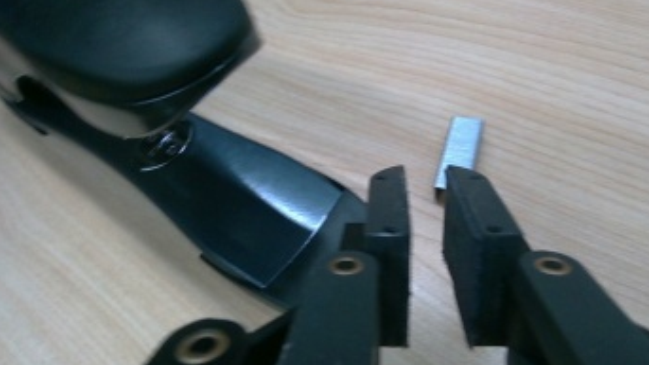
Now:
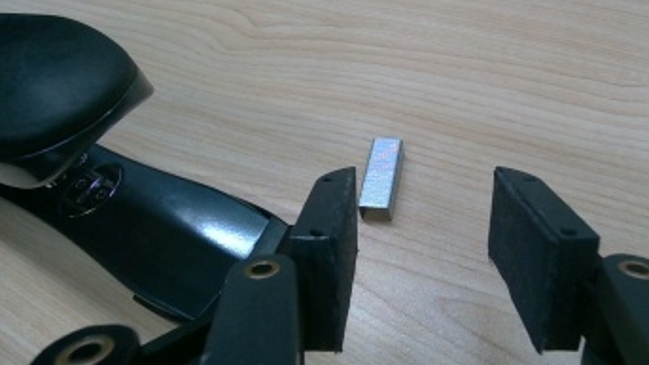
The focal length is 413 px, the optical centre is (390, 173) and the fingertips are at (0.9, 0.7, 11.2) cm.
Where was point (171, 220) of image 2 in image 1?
[241, 183]
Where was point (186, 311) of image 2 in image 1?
[254, 275]
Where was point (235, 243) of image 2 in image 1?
[306, 212]
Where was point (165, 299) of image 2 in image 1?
[232, 261]
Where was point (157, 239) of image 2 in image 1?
[227, 200]
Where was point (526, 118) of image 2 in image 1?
[620, 109]
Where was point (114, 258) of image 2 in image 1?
[183, 215]
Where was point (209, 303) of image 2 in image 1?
[277, 272]
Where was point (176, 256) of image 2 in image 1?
[245, 220]
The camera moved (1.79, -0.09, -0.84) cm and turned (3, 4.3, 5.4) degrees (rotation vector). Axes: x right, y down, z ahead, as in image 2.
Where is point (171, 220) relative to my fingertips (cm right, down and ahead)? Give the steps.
Match in image 1: (241, 183)
Lens distortion: small
With the camera's turn undone = (241, 183) rotated by (-3, -4.3, -5.4) degrees = (207, 221)
Shift in x = 207 - 171 = 36 px
Pixels from centre = 207 - 390 = -183 px
Depth = (focal length * move right - pixels from centre * move ahead) / shift = (413 * 1.79 - (-183) * (-0.84)) / 36 = (739.27 - 153.72) / 36 = 585.55 / 36 = 16.3 cm
Right of the camera = (x - centre x) * depth / focal length = (171 - 390) * 16.3 / 413 = -8.6 cm
Down from the camera = (y - centre y) * depth / focal length = (220 - 173) * 16.3 / 413 = 1.9 cm
From the fingertips = (right, down, depth) - fingertips = (-8.6, 1.9, 16.3) - (0.9, 0.7, 11.2) = (-9.5, 1.2, 5.1) cm
Would closing now pinch that exact spot? no
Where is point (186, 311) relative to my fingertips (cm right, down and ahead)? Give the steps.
Match in image 1: (254, 275)
Lens distortion: small
With the camera's turn undone = (254, 275) rotated by (-3, -4.3, -5.4) degrees = (228, 316)
Shift in x = 228 - 186 = 42 px
Pixels from centre = 228 - 390 = -162 px
Depth = (focal length * move right - pixels from centre * move ahead) / shift = (413 * 1.79 - (-162) * (-0.84)) / 42 = (739.27 - 136.08) / 42 = 603.19 / 42 = 14.4 cm
Right of the camera = (x - centre x) * depth / focal length = (186 - 390) * 14.4 / 413 = -7.1 cm
Down from the camera = (y - centre y) * depth / focal length = (311 - 173) * 14.4 / 413 = 4.8 cm
From the fingertips = (right, down, depth) - fingertips = (-7.1, 4.8, 14.4) - (0.9, 0.7, 11.2) = (-8.0, 4.1, 3.2) cm
Would closing now pinch that exact spot? no
